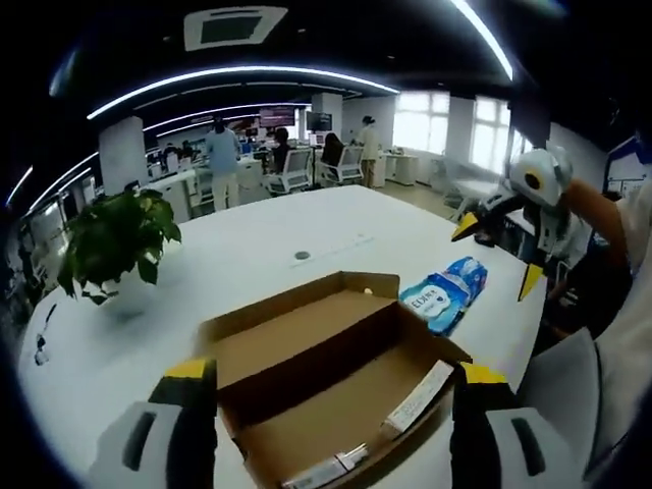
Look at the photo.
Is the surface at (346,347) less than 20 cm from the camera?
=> No
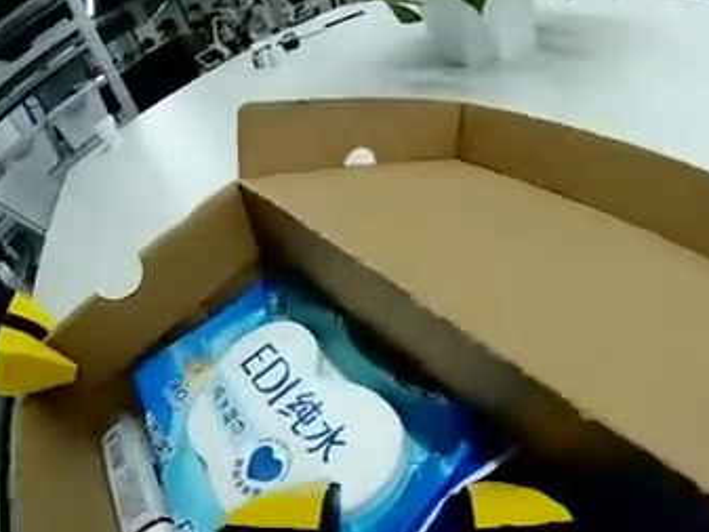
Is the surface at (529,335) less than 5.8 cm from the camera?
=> No
